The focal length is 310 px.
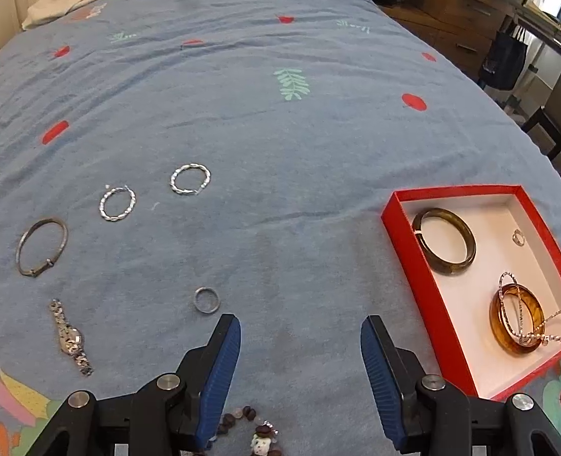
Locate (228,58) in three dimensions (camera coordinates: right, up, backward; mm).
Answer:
(-91, 288, -469)

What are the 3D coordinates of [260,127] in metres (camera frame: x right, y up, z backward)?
(-0.025, 0.119, -0.358)

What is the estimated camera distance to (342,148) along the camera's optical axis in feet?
1.158

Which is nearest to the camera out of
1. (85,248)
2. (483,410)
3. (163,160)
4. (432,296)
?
(483,410)

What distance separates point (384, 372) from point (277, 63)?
1.658 ft

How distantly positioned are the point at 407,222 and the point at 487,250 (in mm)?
126

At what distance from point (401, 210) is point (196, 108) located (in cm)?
28.0

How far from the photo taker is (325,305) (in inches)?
9.37

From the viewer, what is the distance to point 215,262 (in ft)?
0.833

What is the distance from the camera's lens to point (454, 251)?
28.3 centimetres

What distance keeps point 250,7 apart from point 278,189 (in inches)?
25.84

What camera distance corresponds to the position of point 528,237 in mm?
297

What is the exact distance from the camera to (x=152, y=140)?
0.332 meters

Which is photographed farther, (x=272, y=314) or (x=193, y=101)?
(x=193, y=101)

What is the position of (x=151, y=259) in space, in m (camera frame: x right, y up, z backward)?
(-0.111, -0.026, -0.250)

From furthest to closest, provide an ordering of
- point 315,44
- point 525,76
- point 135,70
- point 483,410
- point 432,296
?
point 525,76, point 315,44, point 135,70, point 432,296, point 483,410

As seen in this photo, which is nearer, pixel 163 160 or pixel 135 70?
pixel 163 160

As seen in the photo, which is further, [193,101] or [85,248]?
[193,101]

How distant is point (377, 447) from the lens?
180mm

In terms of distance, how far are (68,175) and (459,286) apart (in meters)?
0.435

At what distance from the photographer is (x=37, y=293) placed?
22.0cm

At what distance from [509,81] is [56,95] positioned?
1.987 meters

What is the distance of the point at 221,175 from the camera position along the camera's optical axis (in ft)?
1.008
